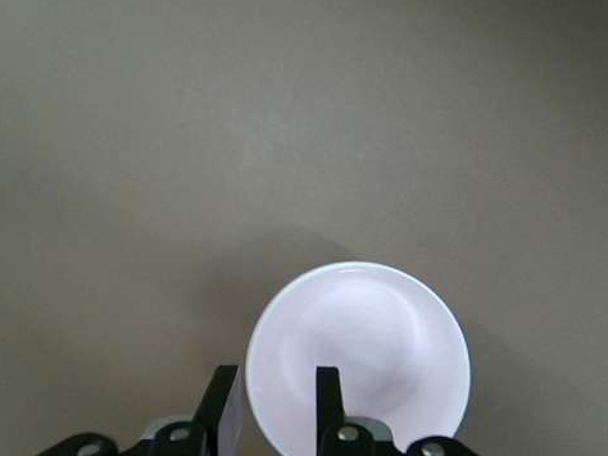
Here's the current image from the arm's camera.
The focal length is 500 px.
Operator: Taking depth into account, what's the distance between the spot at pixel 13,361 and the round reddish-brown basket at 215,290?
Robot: I'd need a view that shows the round reddish-brown basket, and this one doesn't.
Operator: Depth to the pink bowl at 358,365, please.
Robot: 309 mm
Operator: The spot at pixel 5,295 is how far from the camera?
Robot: 332 mm
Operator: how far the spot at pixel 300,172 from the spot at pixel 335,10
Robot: 107 mm
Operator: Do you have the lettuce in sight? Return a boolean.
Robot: false
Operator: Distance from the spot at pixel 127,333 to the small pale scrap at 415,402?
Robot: I can't see the small pale scrap here.
